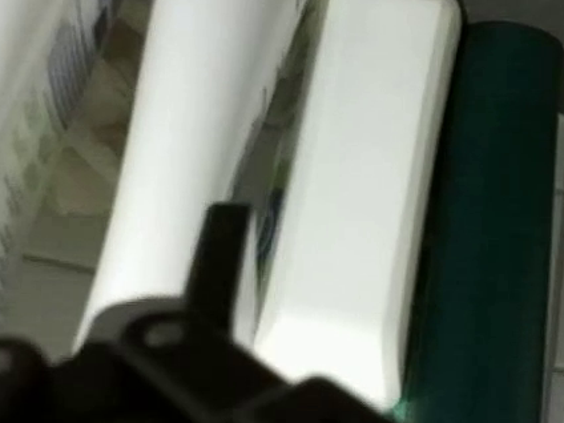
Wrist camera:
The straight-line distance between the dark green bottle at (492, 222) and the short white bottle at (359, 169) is 2 inches.
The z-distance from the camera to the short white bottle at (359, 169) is 12 inches.
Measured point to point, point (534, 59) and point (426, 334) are 4 inches apart.
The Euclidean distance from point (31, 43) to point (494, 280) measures 7 inches.
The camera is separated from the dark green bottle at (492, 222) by 12 inches.
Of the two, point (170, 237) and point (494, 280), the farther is point (494, 280).
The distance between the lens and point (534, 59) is 13 inches.
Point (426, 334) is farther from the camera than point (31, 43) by 4 inches.
